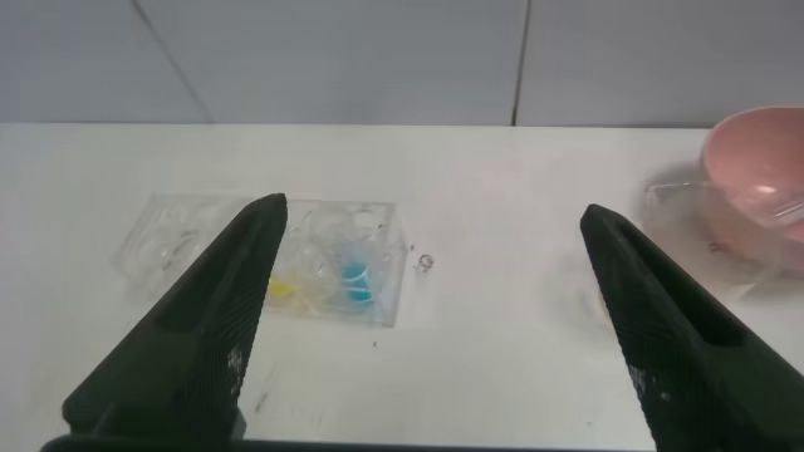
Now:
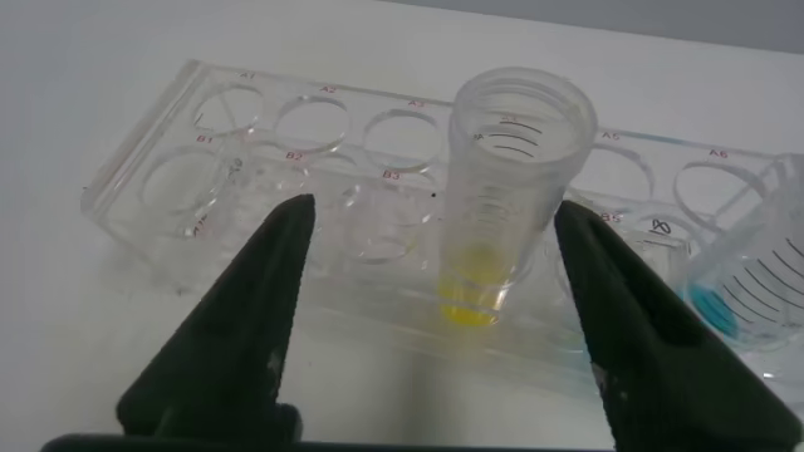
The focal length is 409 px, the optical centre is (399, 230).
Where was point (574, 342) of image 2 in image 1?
[343, 296]
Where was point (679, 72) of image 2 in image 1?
[431, 142]
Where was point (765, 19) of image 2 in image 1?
[470, 108]
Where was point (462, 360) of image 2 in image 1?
[291, 312]
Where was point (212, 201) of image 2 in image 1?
[175, 253]
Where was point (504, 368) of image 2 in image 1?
[310, 313]
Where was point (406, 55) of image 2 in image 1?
[282, 154]
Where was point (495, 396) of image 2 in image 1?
[304, 325]
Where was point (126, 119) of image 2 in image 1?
[129, 215]
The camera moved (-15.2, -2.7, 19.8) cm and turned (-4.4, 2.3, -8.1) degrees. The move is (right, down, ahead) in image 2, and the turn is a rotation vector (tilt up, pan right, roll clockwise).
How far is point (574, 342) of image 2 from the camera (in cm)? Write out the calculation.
In image 1: (343, 296)
Lens distortion: small
Corrected for the turn = (343, 296) rotated by (4.4, -2.3, 8.1) degrees = (320, 255)
Shift in x = 320 - 574 = -254 px
Pixels from centre = 320 - 399 = -79 px
Depth = (focal length * move right - pixels from centre * move ahead) / shift = (409 * (-15.2) - (-79) * 19.8) / (-254) = (-6216.8 - (-1564.2)) / (-254) = -4652.6 / (-254) = 18.3 cm
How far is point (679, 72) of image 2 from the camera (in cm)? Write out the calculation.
In image 1: (431, 142)
Lens distortion: small
Corrected for the turn = (431, 142) rotated by (4.4, -2.3, 8.1) degrees = (430, 113)
Shift in x = 430 - 679 = -249 px
Pixels from centre = 430 - 399 = 31 px
Depth = (focal length * move right - pixels from centre * move ahead) / shift = (409 * (-15.2) - 31 * 19.8) / (-249) = (-6216.8 - 613.8) / (-249) = -6830.6 / (-249) = 27.4 cm
